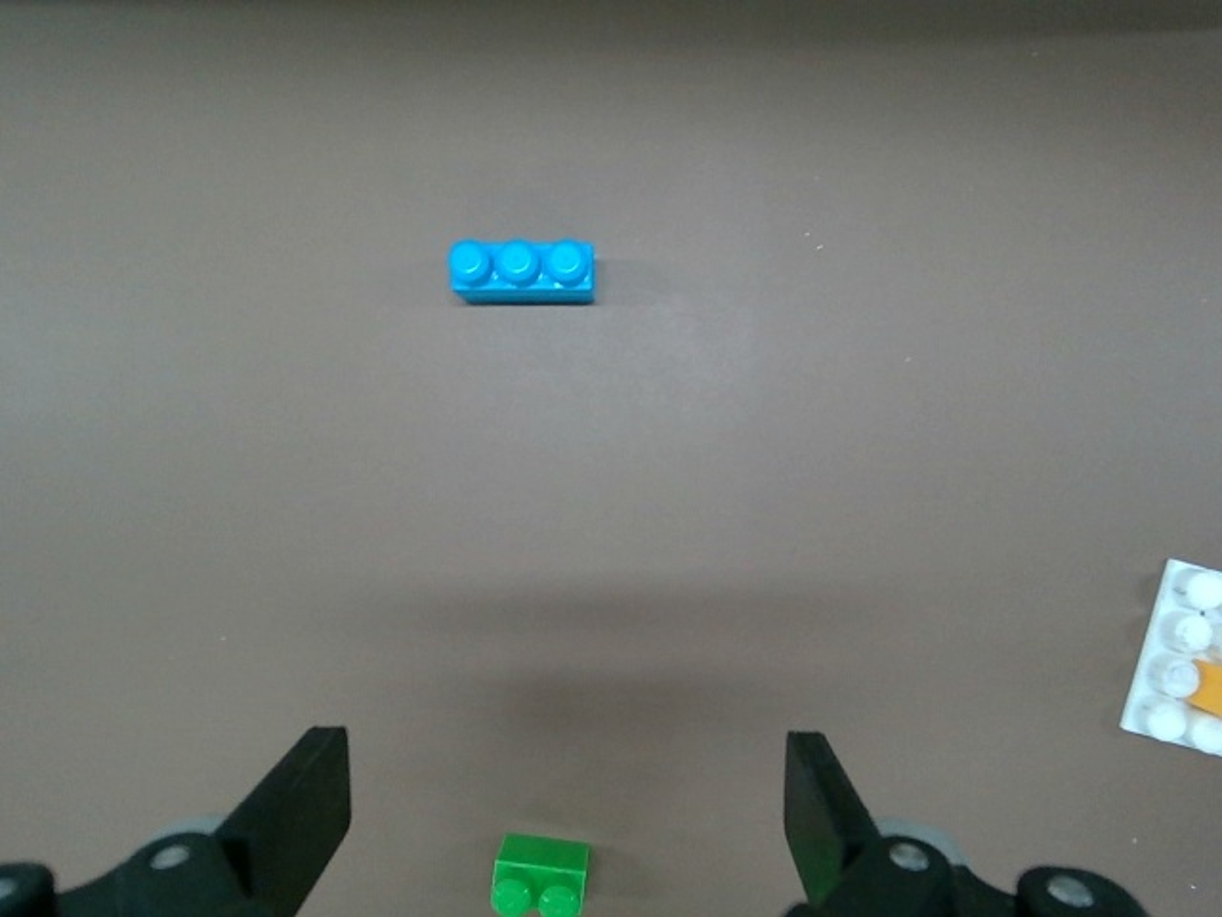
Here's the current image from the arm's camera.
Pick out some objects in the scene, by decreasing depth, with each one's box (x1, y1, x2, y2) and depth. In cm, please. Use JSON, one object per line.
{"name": "white toy brick", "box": [1121, 560, 1222, 755], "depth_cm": 51.2}
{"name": "green toy brick", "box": [491, 835, 590, 917], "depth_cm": 50.0}
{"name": "blue toy brick", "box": [449, 239, 596, 304], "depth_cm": 48.2}

